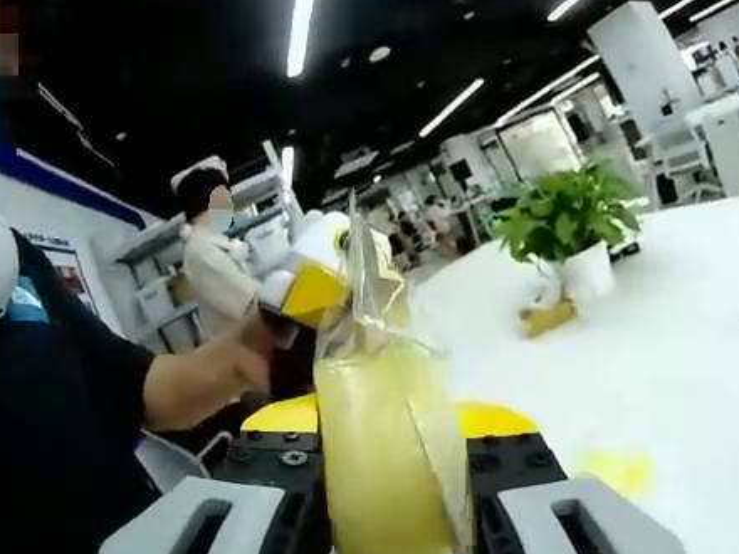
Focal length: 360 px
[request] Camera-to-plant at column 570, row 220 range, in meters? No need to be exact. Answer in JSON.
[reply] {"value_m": 0.66}
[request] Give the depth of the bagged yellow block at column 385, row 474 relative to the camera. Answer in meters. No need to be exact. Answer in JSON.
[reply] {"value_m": 0.08}
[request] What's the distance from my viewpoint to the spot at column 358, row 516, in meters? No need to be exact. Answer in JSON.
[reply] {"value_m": 0.07}
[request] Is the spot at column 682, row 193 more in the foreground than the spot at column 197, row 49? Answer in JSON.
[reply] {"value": false}
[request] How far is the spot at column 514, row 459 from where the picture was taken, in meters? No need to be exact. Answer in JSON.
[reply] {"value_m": 0.07}
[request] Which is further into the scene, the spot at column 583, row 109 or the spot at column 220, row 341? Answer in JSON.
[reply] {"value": "spot at column 583, row 109"}
